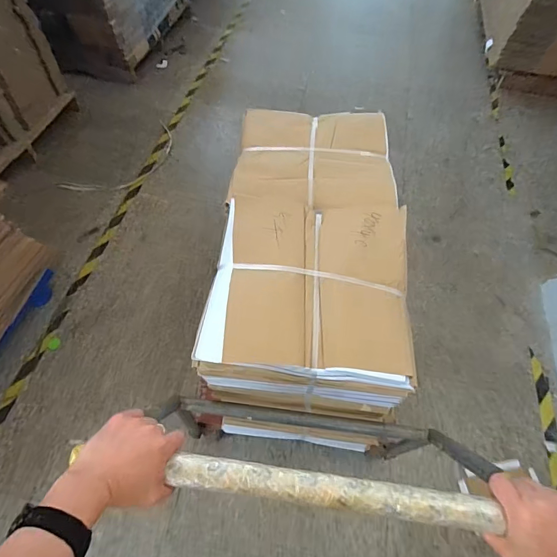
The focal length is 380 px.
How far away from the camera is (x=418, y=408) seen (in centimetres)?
132.1

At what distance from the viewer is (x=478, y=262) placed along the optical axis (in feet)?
5.59

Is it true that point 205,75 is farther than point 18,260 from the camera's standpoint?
Yes

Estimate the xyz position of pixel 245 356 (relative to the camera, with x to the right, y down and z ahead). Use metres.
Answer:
(-0.059, 0.139, 0.680)

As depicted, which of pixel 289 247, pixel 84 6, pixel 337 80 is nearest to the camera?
pixel 289 247

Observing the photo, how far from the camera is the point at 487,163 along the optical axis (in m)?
2.08

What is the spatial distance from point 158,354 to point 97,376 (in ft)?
0.70

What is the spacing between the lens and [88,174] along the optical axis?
2.04 m

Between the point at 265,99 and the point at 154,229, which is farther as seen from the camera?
the point at 265,99

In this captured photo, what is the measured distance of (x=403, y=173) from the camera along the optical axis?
6.664 feet

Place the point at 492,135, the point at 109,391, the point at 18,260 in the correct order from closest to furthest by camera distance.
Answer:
the point at 18,260 < the point at 109,391 < the point at 492,135

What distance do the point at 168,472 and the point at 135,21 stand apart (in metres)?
2.60

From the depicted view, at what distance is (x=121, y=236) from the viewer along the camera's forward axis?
1683 mm

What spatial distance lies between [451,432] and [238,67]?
240.5 cm

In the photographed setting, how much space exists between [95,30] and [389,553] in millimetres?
2666

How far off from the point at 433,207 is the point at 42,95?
6.752 ft

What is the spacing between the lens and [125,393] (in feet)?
4.31

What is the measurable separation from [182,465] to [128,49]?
2.52m

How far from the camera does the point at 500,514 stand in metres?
0.43

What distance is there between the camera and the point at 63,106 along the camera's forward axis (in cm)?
206.5

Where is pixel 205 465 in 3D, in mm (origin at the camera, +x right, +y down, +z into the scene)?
(-84, 215, 439)

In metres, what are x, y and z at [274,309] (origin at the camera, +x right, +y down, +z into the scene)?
(-0.008, 0.060, 0.730)

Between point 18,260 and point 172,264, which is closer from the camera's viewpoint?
point 18,260
